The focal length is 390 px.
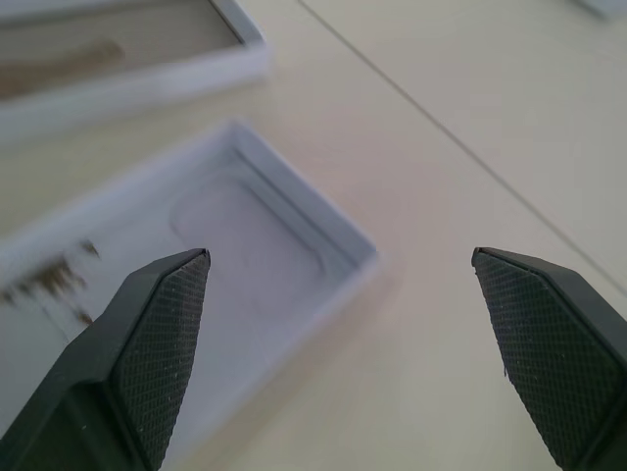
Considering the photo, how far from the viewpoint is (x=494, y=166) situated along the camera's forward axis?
0.265m

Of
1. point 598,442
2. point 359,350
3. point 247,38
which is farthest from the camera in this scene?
point 247,38

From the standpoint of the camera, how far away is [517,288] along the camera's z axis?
82 mm

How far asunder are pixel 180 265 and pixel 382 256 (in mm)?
141

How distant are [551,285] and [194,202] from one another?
0.175 meters

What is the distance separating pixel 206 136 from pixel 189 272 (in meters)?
0.152

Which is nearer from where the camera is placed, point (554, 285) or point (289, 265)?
point (554, 285)

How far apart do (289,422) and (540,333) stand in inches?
4.24

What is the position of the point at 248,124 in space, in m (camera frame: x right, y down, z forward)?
(-0.035, -0.065, 0.227)

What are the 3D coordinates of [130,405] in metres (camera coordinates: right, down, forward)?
(-0.028, 0.027, 0.060)

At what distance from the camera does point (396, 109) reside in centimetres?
27.7

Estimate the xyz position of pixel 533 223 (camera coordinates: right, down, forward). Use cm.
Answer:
(14.3, -0.8, 24.3)

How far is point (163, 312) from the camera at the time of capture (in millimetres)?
73

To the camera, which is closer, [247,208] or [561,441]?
[561,441]

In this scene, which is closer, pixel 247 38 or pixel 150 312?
pixel 150 312

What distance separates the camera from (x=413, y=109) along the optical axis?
0.281 meters

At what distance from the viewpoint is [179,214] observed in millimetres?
203

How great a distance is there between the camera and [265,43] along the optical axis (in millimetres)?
279

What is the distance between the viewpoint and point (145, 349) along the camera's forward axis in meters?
0.065

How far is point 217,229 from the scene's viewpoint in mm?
203

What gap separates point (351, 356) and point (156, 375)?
0.394 feet

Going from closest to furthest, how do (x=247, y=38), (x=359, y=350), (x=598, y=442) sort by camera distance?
(x=598, y=442)
(x=359, y=350)
(x=247, y=38)
